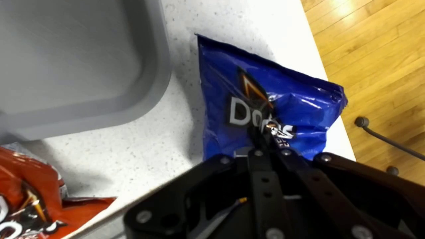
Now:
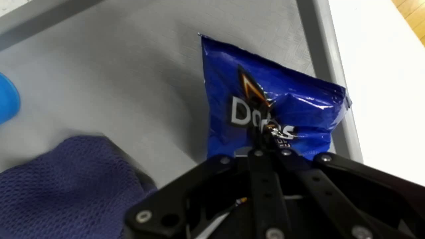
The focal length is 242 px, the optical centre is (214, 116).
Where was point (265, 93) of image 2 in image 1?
moved
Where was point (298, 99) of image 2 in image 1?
moved
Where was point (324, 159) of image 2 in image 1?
on the gripper
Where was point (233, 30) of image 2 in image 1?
out of view
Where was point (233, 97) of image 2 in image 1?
moved
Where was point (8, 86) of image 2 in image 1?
out of view
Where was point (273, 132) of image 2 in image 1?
moved
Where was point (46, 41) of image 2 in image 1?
out of view
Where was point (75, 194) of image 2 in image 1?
out of view
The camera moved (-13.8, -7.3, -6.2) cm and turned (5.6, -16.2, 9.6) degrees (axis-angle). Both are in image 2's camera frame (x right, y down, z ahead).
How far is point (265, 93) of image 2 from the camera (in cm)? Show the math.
In image 1: it moved, so can't triangulate
Depth: about 15.1 cm
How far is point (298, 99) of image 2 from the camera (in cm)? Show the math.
In image 1: it moved, so can't triangulate
Depth: about 15.0 cm
